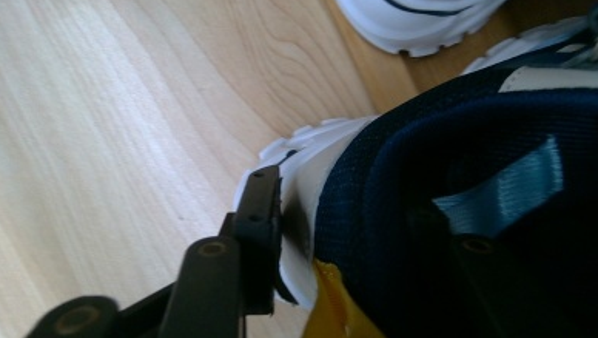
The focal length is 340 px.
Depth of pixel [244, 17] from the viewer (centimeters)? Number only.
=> 16.6
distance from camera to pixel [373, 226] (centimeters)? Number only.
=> 6.9
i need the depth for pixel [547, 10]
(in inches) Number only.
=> 6.6
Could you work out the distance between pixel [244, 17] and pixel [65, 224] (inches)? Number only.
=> 5.5
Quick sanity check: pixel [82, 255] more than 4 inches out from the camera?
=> Yes
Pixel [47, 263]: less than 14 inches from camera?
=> Yes
